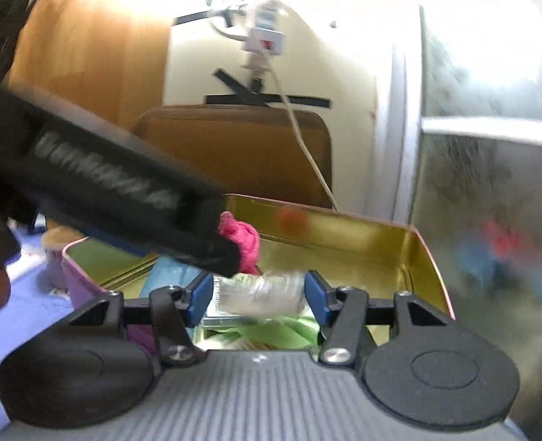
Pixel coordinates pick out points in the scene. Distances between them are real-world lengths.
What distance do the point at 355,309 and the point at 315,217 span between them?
32.2cm

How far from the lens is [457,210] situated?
1.130ft

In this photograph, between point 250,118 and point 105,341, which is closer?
point 105,341

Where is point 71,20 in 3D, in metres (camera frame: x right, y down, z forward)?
(-0.411, -0.417, 0.311)

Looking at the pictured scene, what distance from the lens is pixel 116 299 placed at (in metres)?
0.078

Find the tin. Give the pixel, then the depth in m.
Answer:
(337, 230), 0.392 m

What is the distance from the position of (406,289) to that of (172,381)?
0.325 meters

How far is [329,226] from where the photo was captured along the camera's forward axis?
0.395 metres

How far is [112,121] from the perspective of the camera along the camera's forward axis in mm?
410

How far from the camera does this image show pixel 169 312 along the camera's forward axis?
76 mm

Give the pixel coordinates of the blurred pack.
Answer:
(261, 293)

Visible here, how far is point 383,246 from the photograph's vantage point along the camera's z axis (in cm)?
36.6

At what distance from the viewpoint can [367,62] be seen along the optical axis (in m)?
0.455

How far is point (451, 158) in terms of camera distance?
0.351m

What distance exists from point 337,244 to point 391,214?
0.192 metres

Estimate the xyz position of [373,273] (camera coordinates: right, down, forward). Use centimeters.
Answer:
(14.4, 7.5, 34.8)

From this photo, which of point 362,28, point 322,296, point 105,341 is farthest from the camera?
point 362,28

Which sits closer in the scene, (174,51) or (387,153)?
(174,51)

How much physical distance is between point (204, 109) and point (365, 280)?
0.372m
